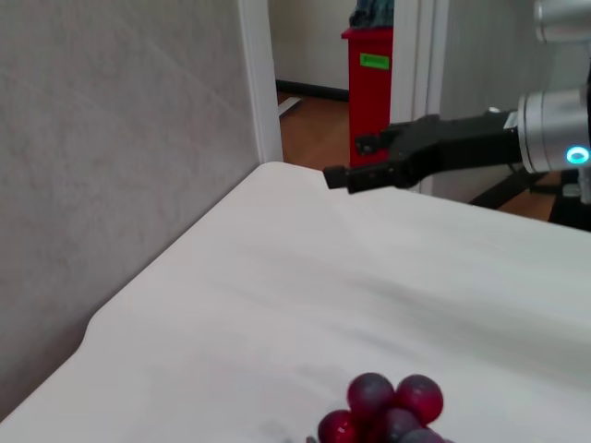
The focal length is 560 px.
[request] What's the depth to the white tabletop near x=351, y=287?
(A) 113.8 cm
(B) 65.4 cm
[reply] B
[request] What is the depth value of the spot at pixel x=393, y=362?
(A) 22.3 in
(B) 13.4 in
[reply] A
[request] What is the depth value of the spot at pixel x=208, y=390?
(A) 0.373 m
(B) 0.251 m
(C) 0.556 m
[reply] C
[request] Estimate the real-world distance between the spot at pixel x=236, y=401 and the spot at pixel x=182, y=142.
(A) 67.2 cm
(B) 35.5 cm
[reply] B
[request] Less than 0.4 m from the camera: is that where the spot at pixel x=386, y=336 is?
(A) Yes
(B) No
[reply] B
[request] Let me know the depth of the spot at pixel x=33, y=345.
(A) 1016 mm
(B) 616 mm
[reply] B
